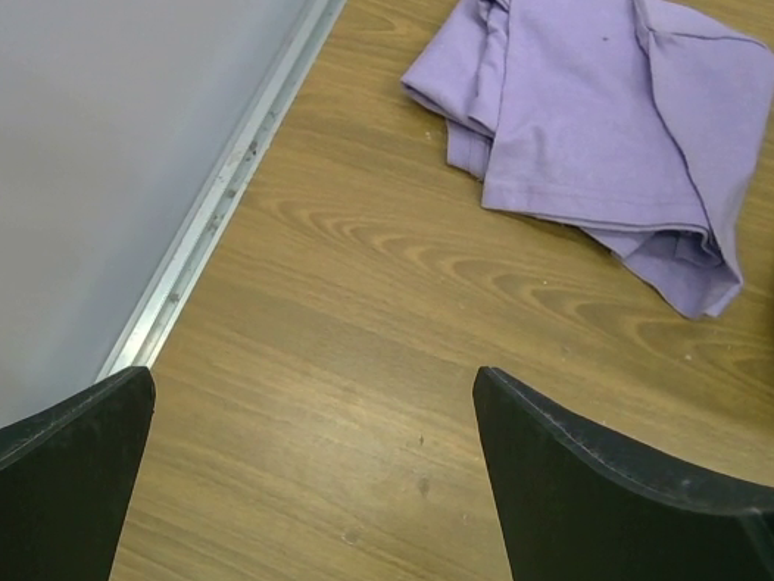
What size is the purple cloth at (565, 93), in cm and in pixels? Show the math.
True span ~ 21.0 cm
Endpoints: (443, 27), (745, 191)
Span in the image = sqrt((745 - 443)**2 + (191 - 27)**2) = 344 px
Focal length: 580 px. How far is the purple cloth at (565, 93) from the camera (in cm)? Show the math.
Distance from the camera = focal length * true span / span in the image = 580 * 21.0 / 344 = 35.4 cm
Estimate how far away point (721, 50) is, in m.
0.348
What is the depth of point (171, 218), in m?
0.399
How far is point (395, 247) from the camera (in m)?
0.360
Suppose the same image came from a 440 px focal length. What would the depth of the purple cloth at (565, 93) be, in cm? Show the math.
Distance from the camera = focal length * true span / span in the image = 440 * 21.0 / 344 = 26.9 cm
